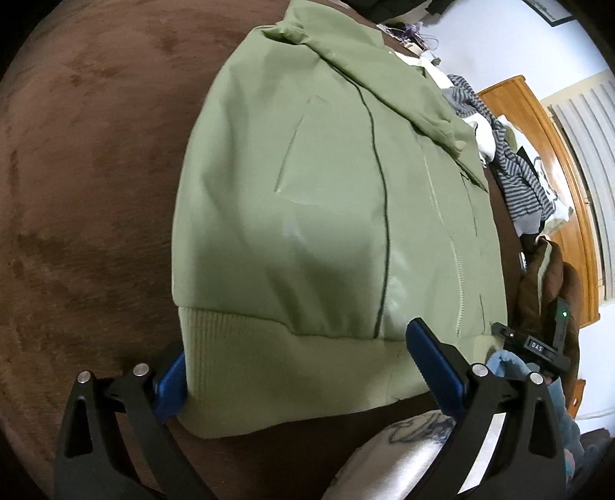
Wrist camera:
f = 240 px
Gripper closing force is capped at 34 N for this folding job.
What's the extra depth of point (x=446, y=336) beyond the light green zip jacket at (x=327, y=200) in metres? 0.038
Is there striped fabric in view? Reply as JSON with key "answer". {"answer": "yes"}
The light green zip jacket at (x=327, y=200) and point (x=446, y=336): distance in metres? 0.157
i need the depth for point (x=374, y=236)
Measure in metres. 0.149
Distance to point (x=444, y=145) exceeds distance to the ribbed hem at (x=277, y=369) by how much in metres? 0.235
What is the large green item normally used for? It is a jacket, worn over other clothes for warmth.
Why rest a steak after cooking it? Resting helps the meat keep more of its juices when it is cut.
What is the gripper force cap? 34 N
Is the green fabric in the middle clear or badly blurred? It is clear enough to see its seams and ribbing.
